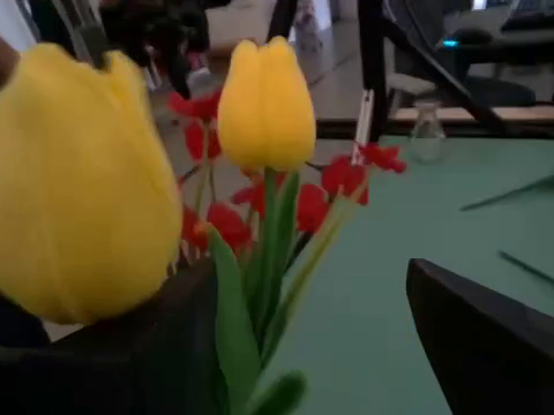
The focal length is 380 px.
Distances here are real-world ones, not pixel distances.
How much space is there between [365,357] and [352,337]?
0.093 ft

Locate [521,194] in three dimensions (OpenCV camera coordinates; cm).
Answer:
(34.9, -1.9, 53.1)

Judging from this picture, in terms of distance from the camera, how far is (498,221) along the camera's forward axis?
494 mm

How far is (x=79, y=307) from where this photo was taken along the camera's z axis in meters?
0.069

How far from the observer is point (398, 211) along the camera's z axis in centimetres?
56.0

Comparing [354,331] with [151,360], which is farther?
[354,331]

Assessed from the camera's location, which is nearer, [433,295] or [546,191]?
[433,295]

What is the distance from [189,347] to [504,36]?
129.2 centimetres

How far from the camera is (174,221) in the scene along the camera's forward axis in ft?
0.259

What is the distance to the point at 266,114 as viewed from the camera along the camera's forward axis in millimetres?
120

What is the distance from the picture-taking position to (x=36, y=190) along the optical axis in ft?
0.209

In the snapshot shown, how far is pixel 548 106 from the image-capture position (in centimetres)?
71.9

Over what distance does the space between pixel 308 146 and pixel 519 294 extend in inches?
15.03

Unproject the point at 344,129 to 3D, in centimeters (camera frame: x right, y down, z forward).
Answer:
(14.7, -17.0, 81.9)

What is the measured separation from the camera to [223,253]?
0.125 metres

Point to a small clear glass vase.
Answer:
[429,121]

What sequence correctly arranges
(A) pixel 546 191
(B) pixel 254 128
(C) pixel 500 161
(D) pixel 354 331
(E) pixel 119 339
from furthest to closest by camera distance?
(C) pixel 500 161, (A) pixel 546 191, (D) pixel 354 331, (B) pixel 254 128, (E) pixel 119 339

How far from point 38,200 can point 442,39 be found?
4.166 ft
